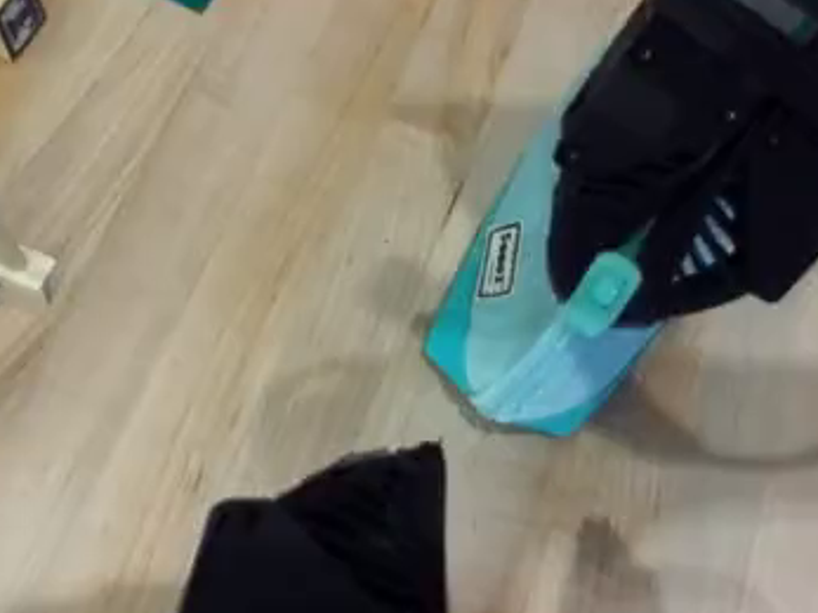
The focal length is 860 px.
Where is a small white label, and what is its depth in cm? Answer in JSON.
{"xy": [500, 251], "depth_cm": 35.4}
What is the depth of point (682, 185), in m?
0.265
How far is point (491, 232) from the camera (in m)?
0.364
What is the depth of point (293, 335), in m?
0.377
